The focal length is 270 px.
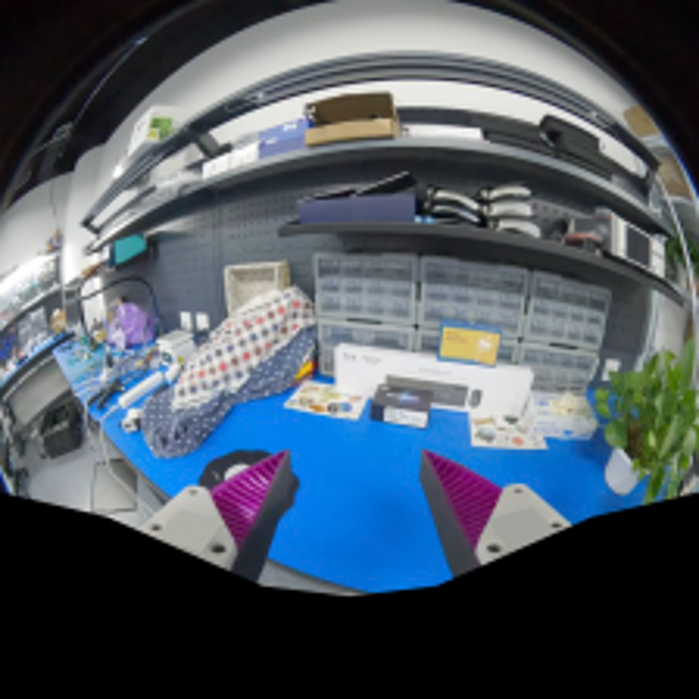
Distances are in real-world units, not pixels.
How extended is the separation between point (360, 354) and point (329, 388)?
0.540 ft

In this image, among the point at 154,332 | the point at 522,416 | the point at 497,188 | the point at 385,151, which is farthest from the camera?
the point at 154,332

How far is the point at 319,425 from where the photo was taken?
0.651 meters

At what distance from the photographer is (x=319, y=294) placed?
0.775 metres

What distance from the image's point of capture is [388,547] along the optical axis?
13.58 inches

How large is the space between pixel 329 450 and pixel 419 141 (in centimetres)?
75.0

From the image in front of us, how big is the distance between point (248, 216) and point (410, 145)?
69.3 cm

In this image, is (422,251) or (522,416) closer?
(522,416)

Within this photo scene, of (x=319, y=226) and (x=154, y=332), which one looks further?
(x=154, y=332)

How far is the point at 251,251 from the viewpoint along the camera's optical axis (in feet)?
3.217

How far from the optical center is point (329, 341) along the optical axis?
0.817 m

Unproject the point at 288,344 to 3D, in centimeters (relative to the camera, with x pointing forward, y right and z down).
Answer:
(78.2, -17.9, -1.1)

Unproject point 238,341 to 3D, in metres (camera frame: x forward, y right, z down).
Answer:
(0.712, -0.308, -0.019)

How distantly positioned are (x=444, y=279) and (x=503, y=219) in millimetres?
218

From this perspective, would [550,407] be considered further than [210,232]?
No

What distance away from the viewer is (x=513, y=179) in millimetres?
582

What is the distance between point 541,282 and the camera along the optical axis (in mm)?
545

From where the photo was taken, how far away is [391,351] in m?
0.719

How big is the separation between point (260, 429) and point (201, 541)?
0.612m

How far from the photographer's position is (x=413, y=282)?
667mm

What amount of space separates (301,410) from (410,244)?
57.9 centimetres

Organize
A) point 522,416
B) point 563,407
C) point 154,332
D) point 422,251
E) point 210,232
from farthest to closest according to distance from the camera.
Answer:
point 154,332 → point 210,232 → point 422,251 → point 522,416 → point 563,407

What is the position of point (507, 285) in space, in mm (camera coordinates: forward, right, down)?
(584, 389, -156)
